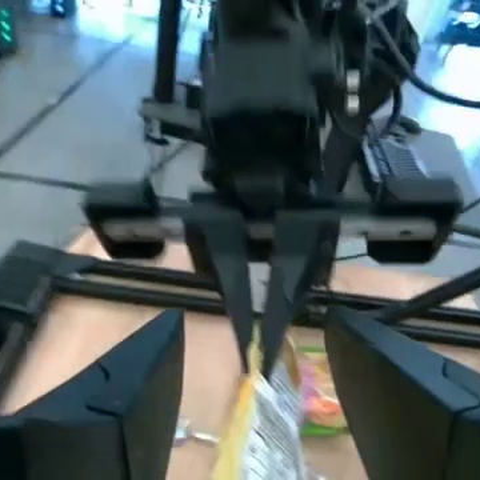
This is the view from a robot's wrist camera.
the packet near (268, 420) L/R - right
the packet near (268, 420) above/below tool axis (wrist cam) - 2.4 inches down
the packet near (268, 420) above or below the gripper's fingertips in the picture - below
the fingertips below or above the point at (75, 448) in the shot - above
